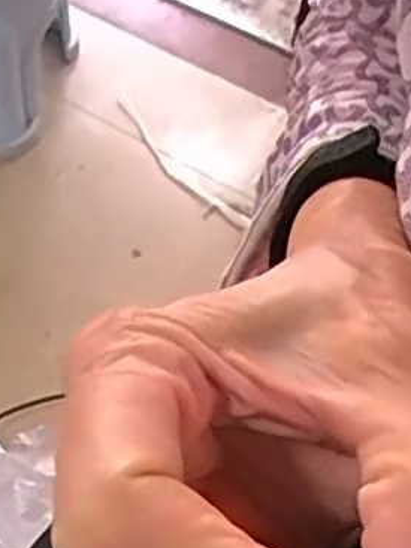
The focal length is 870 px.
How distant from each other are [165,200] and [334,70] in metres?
0.64

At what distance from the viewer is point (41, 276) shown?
0.89m

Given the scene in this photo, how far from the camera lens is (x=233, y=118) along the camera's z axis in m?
1.05

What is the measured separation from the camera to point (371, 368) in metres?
0.15

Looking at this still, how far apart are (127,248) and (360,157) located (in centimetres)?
68.6

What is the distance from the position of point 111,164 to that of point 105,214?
0.226 feet

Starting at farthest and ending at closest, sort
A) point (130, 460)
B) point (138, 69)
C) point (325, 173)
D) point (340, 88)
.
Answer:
point (138, 69), point (340, 88), point (325, 173), point (130, 460)

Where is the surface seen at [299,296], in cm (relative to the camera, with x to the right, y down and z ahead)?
(1.9, 0.5, 17.7)

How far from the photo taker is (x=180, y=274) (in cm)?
91.0

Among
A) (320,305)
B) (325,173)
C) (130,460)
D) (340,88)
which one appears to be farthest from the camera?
(340,88)

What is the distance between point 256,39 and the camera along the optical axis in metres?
1.16

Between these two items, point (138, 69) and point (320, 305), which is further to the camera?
point (138, 69)

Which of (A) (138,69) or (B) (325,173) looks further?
(A) (138,69)

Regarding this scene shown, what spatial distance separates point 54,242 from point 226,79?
329 millimetres

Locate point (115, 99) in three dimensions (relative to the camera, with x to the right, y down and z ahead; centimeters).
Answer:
(-11.0, -20.7, 108.2)

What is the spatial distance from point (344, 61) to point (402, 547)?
24.1 centimetres

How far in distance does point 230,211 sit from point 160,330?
0.81m

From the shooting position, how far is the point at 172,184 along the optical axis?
38.71 inches

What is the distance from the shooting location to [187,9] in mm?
1207

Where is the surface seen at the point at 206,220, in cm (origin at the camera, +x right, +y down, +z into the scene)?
(0.0, -5.6, 96.4)

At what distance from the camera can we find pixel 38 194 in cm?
96.7

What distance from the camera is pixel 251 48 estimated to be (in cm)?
113.9
